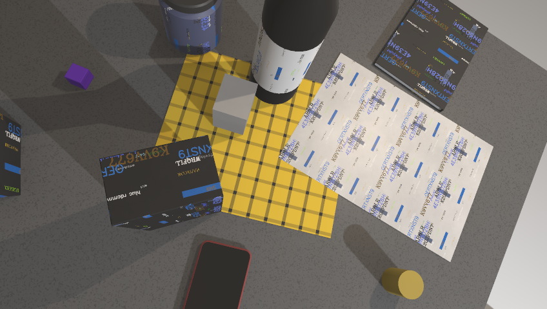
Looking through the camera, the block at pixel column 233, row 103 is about 43.1 centimetres away.
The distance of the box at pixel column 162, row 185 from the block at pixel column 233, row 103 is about 17.4 centimetres.
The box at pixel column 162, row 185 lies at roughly 29.1 centimetres from the camera.
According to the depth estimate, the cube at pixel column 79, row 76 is 45.1 centimetres from the camera.
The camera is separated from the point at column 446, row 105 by 55.2 centimetres.
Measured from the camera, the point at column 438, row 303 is 47.8 centimetres away.
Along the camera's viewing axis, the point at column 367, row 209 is 49.4 centimetres out.
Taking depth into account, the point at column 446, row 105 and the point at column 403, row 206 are 18.8 centimetres apart.
